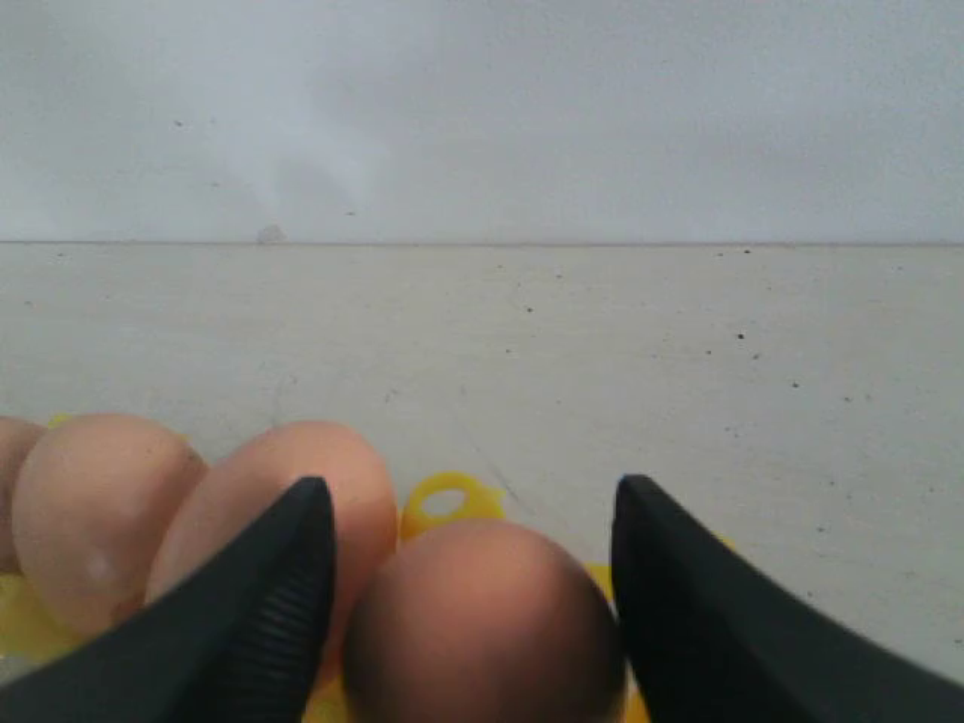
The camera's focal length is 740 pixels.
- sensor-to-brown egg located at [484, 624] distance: 10 cm
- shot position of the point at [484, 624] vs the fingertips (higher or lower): lower
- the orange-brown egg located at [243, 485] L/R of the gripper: left
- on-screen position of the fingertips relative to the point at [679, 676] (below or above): above
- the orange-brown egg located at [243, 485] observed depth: 13 cm
